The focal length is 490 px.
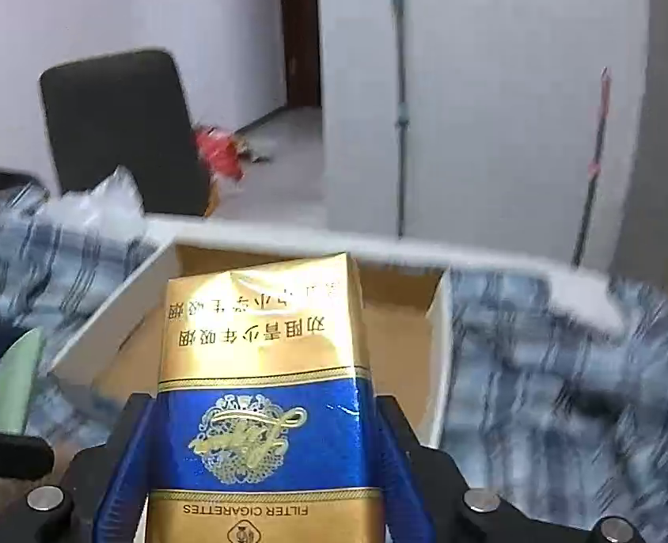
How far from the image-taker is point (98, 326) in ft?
1.049

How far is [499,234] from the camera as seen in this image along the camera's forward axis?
1438 millimetres

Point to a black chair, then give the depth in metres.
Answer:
(119, 124), 1.037 metres

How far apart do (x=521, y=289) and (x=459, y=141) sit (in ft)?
3.293

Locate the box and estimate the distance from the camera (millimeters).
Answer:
[417, 314], 398 millimeters

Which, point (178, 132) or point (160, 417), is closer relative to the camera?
point (160, 417)

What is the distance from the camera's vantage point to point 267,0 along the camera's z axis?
3510mm

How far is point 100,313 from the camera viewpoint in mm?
323

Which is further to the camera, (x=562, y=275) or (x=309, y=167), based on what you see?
(x=309, y=167)

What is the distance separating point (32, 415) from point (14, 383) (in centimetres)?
15.8

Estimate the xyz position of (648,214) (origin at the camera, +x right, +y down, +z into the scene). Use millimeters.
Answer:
(804, -144, 1038)

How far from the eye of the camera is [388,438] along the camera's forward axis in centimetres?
10.0

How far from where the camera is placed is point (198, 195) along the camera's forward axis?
1293mm

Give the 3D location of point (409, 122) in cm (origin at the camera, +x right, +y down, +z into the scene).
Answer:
(22.9, -43.2, 136.9)

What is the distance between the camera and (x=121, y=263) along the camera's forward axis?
42.4 centimetres

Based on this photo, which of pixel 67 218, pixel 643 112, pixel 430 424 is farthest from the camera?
pixel 643 112

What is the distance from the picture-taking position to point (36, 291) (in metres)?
0.379

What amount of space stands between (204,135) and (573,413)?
254.1 cm

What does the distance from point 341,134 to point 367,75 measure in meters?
0.204
